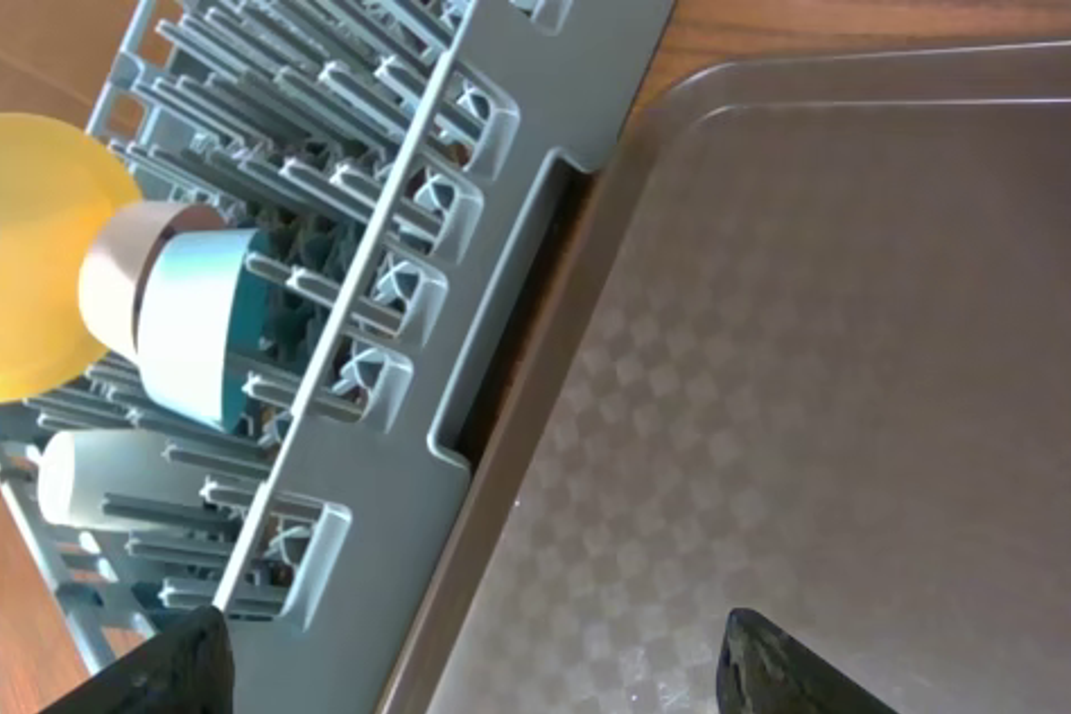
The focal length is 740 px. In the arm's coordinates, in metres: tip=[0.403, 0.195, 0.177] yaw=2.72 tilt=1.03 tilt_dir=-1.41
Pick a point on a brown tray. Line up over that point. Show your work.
Brown tray: at (857, 441)
Spot straight below the gripper: (872, 682)
Offset right in the image ≈ 0.008 m (as if seen from straight overhead; perspective puts the point's pixel left of the landing spot)
Offset up in the image ≈ 0.074 m
Image right, in the arm's axes = (cos(yaw), sin(yaw)) = (cos(2.72), sin(2.72)) = (-0.912, 0.409)
Image up, in the arm's axes = (-sin(yaw), cos(yaw)) = (-0.409, -0.912)
Move = offset right × image right + offset up × image up = 0.008 × (-0.912, 0.409) + 0.074 × (-0.409, -0.912) = (-0.038, -0.064) m
Goal = tip + move = (0.403, 0.195) + (-0.038, -0.064) = (0.365, 0.131) m
Length of the move = √((-0.038)² + (-0.064)²) = 0.074 m
Already lined up (within 0.02 m)? 0.074 ≥ 0.02, so no
